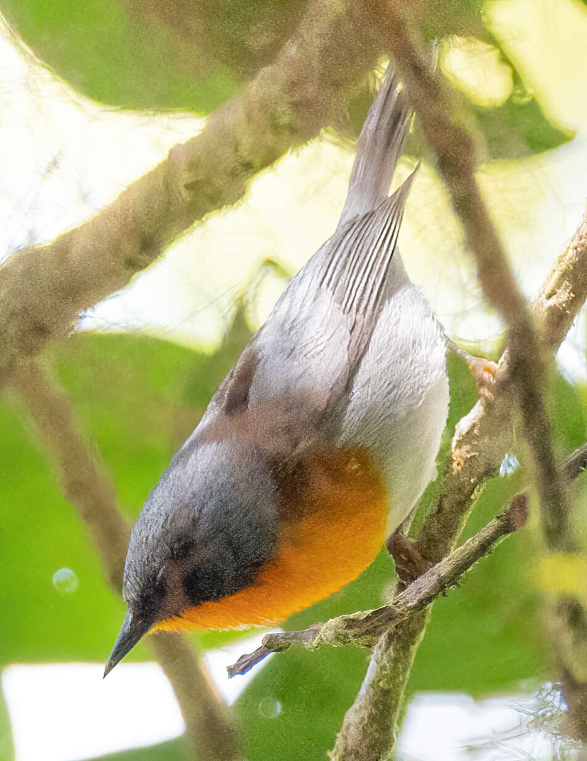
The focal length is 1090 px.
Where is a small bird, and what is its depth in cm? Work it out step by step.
Location: (305, 431)
Edge pixels: (104, 673), (406, 97)
Size in pixels = sqrt((406 - 104)^2 + (673 - 97)^2) = 650 px
Actual size ≈ 11.3 cm
Distance from the camera = focal length * actual size / size in pixels = 1090 * 11.3 / 650 = 18.9 cm
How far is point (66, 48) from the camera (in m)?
0.194
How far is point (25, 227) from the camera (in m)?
0.202
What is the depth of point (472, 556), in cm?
17.8
